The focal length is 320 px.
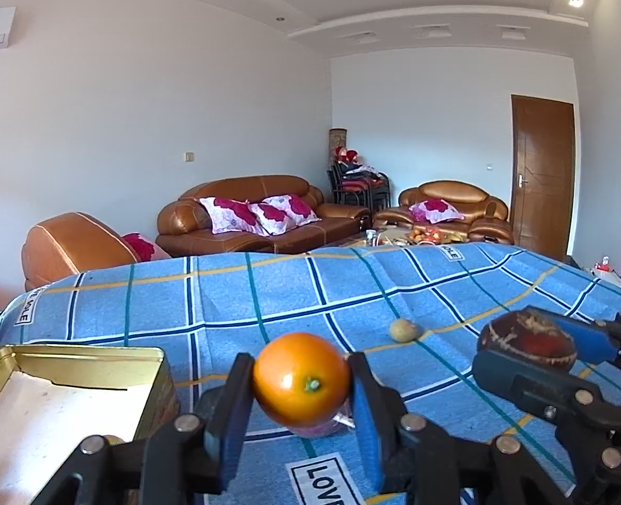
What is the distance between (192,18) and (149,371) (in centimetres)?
340.2

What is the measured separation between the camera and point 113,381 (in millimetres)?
226

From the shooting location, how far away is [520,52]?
2.959 meters

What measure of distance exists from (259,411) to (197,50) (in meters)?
3.299

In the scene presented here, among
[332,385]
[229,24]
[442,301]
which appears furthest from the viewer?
[229,24]

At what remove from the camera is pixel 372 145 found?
4.363 metres

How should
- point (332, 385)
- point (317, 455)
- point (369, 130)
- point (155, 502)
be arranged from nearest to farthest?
1. point (155, 502)
2. point (332, 385)
3. point (317, 455)
4. point (369, 130)

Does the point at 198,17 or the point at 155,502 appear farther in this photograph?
the point at 198,17

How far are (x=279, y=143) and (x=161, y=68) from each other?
1.747 meters

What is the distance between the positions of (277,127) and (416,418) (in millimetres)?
3912

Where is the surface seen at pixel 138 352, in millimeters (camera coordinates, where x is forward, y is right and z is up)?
(222, -138, -78)

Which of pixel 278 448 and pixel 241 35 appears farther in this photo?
pixel 241 35

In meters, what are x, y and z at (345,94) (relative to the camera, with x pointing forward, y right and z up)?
(4.399, 0.541, 2.383)

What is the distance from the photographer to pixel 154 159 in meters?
2.437

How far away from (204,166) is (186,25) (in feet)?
4.908

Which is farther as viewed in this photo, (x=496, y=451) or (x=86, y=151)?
(x=86, y=151)

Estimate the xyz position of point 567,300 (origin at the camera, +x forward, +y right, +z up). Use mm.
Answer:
(342, 362, -57)

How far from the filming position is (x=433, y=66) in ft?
11.982

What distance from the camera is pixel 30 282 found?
1331mm

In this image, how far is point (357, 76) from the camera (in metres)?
4.239

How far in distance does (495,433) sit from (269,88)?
392.2cm

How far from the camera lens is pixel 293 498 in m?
0.149

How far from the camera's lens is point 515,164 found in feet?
11.278
